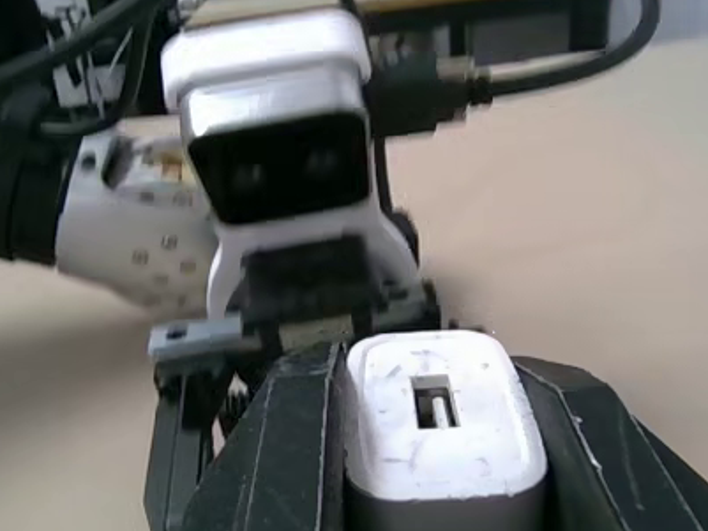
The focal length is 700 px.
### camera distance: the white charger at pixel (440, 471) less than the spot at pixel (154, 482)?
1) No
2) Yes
2

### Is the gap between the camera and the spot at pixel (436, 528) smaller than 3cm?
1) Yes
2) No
2

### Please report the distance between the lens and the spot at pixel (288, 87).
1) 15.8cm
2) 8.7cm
1

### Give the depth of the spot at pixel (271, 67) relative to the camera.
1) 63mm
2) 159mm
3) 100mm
2

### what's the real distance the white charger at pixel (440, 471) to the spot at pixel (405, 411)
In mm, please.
10mm

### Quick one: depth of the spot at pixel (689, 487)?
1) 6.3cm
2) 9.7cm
1

